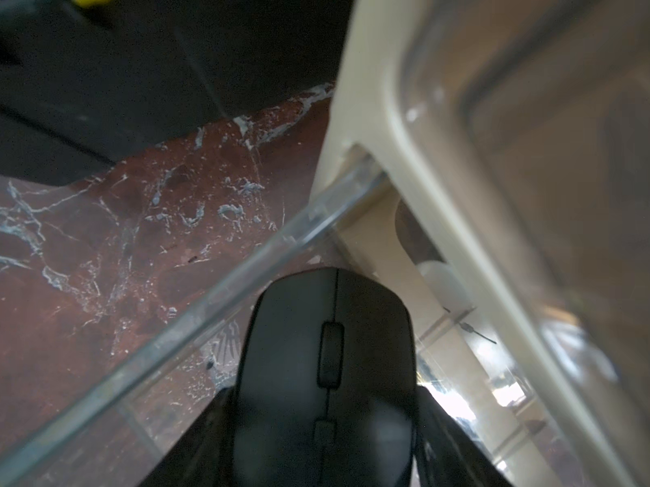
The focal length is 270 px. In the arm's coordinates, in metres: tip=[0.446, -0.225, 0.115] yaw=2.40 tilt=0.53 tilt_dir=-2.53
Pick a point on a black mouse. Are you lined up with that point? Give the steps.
Black mouse: pixel (325, 337)
Where the gripper would land: (323, 396)
Error right in the image: about 0.000 m
Error up in the image: about 0.021 m
Image right, in the arm's axes = (cos(yaw), sin(yaw)) = (cos(2.40), sin(2.40)) = (-0.737, 0.675)
Image up, in the arm's axes = (-sin(yaw), cos(yaw)) = (-0.675, -0.737)
Move = error right * image right + error up * image up = 0.000 * (-0.737, 0.675) + 0.021 * (-0.675, -0.737) = (-0.014, -0.015) m
Goal = tip + move = (0.446, -0.225) + (-0.014, -0.015) = (0.432, -0.240) m
Distance to move = sqrt((-0.014)^2 + (-0.015)^2) = 0.021 m
Lined up (within 0.02 m)? 0.021 >= 0.02, so no
